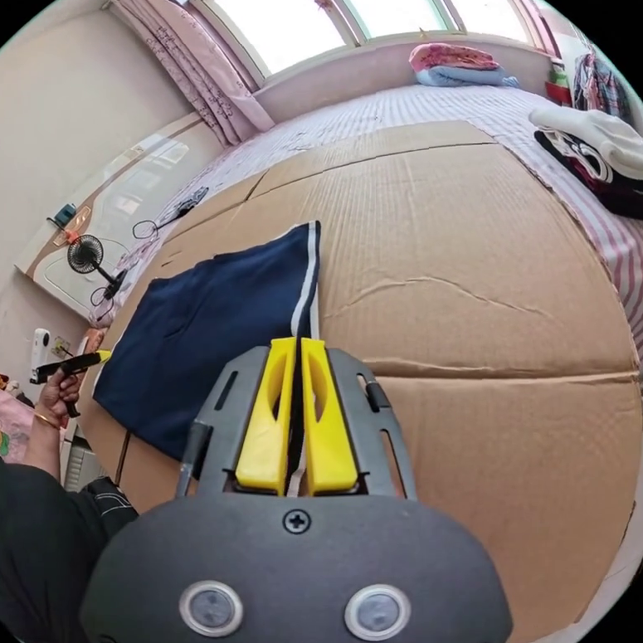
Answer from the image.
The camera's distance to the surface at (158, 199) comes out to 222.5 cm.
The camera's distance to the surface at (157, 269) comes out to 112.4 cm.
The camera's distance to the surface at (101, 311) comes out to 138.6 cm.
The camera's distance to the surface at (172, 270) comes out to 96.8 cm.
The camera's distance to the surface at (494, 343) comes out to 28.0 cm.
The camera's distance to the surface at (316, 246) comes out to 49.2 cm.
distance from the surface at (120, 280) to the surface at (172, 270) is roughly 98.9 cm
